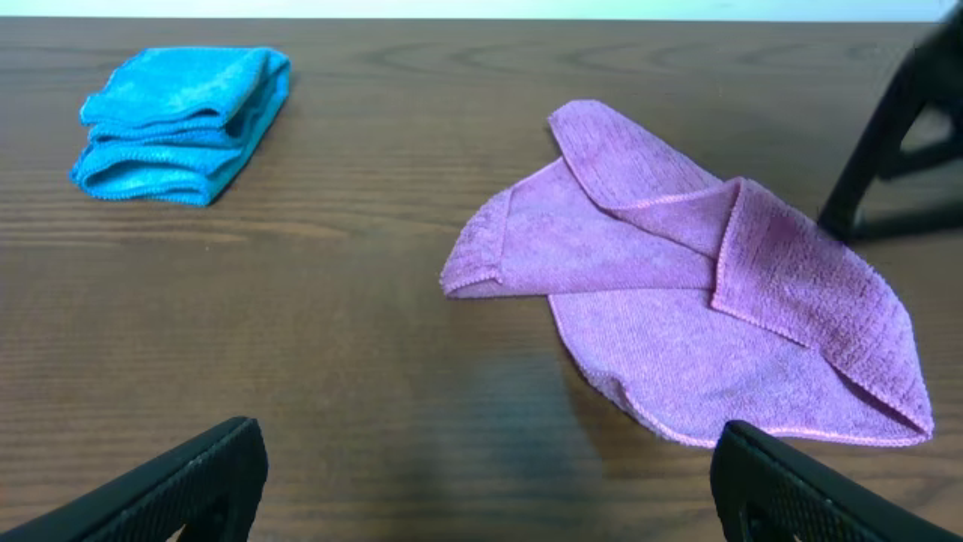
Input: Looking at the image, is the cloth seen at (730,321) situated on the gripper's left or right? Format: JSON
Output: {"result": "right"}
Input: Forward gap along the gripper's axis between gripper tips and the cloth seen at (730,321), in centimetres? Format: JSON
Output: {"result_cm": 16.5}
